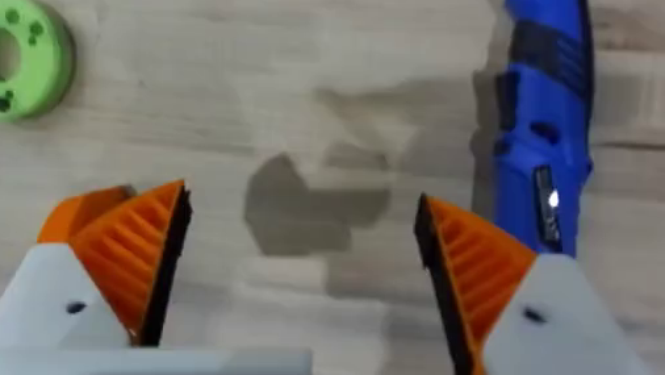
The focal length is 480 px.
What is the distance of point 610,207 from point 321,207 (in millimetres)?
187

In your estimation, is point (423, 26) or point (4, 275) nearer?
point (423, 26)

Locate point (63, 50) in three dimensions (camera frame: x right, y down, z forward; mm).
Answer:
(-183, -93, 312)

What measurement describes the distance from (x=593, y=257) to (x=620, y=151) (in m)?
0.07

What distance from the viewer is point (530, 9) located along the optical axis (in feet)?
0.91

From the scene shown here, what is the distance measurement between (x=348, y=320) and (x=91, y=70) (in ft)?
0.83

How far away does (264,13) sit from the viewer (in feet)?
1.03

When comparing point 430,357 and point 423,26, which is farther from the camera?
point 430,357

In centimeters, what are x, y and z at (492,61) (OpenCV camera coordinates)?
(10.2, -8.2, 31.2)

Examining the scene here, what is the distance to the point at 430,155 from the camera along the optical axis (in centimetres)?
32.2

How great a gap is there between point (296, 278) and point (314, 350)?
5.4cm

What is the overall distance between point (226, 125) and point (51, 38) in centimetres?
12.8

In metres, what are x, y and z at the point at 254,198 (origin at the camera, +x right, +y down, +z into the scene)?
(-0.055, 0.007, 0.332)

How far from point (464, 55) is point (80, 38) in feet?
0.86

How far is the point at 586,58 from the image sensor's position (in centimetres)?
27.7

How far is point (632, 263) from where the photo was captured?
0.33 metres

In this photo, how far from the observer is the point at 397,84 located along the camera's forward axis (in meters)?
0.32

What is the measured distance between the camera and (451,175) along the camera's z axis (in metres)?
0.32

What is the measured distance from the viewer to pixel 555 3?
0.896 feet

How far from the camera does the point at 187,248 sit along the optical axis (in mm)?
340
